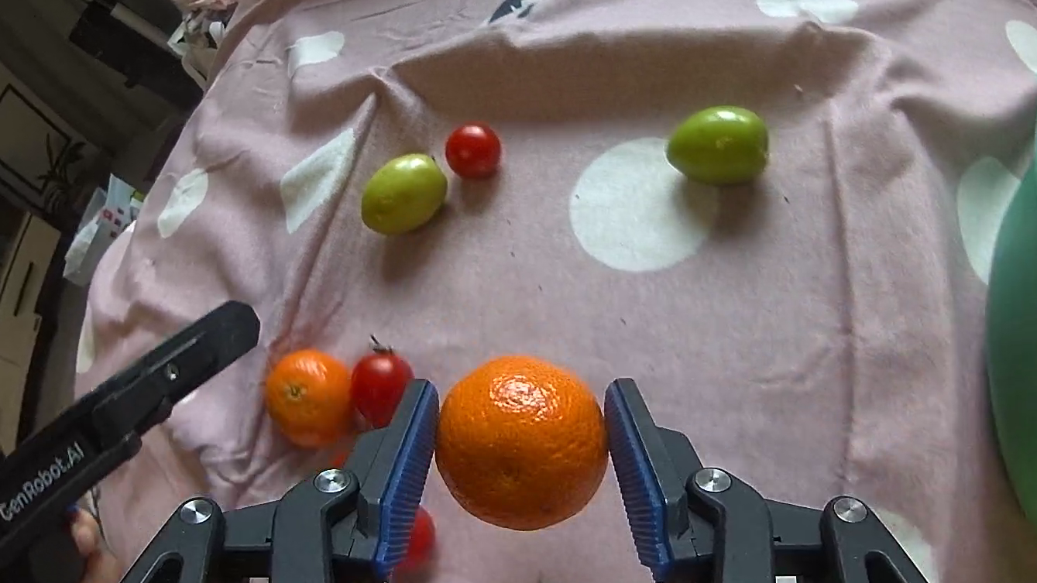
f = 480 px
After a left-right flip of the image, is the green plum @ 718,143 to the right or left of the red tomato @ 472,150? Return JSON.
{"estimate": "left"}
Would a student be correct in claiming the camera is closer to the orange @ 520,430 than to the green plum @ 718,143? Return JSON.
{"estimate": "yes"}
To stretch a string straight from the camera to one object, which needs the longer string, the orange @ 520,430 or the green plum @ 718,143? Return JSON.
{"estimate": "the green plum"}
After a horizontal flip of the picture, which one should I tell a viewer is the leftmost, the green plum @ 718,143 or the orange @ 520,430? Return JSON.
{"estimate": "the green plum"}
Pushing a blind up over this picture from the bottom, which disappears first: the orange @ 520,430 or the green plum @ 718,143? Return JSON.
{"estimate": "the orange"}
